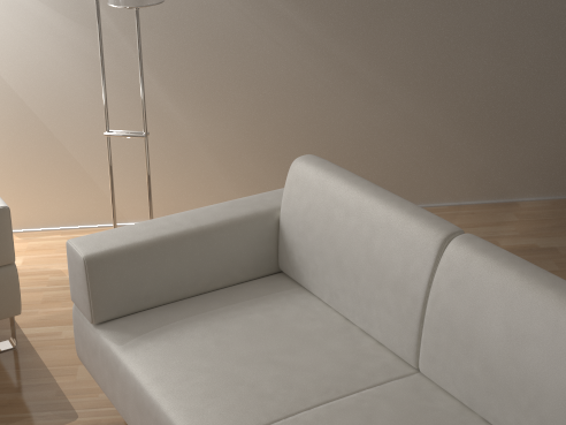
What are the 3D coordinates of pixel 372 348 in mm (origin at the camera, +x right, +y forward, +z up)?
(230, 2714, -346)

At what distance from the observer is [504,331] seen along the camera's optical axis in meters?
2.32

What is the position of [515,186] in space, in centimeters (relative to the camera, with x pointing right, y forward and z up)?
(105, 463, 13)

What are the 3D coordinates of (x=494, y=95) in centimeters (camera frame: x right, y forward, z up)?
(93, 446, 52)

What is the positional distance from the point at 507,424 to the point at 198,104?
93.7 inches

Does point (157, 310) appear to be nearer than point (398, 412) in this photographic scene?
No

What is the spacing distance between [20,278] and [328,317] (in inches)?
65.8

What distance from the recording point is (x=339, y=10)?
4.25 metres

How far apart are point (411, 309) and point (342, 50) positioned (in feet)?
6.44

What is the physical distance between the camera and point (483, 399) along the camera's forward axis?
2392mm

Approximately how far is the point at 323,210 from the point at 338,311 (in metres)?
0.28

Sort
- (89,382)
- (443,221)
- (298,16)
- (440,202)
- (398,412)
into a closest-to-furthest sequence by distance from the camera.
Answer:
1. (398,412)
2. (443,221)
3. (89,382)
4. (298,16)
5. (440,202)

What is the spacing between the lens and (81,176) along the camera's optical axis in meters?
4.42

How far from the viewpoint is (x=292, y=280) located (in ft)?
10.2

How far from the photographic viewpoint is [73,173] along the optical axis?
4.41 meters

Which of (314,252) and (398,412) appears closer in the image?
(398,412)

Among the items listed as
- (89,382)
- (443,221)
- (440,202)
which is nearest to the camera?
(443,221)

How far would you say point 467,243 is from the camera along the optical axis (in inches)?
97.6

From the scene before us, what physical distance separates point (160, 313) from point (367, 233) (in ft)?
2.11

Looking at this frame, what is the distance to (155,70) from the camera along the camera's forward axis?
4.28m

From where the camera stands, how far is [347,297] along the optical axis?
111 inches

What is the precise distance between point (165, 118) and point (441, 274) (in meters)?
2.13

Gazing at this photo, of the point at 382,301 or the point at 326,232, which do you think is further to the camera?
the point at 326,232
